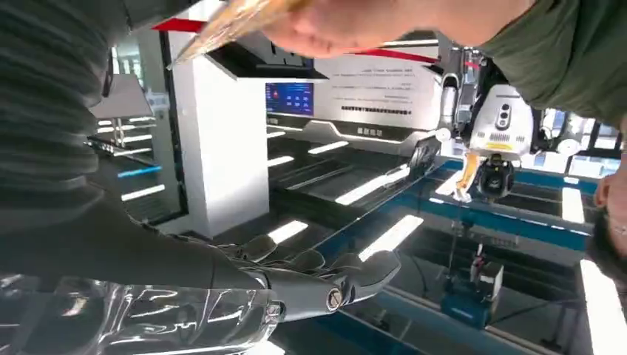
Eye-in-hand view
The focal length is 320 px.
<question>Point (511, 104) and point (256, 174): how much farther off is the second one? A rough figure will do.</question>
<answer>2.3 meters more distance.</answer>
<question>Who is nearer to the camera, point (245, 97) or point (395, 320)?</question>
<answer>The closer one is point (395, 320).</answer>
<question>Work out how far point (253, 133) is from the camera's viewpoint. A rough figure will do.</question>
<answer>3.7 meters.</answer>
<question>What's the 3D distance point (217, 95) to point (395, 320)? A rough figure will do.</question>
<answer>Just about 2.6 meters.</answer>
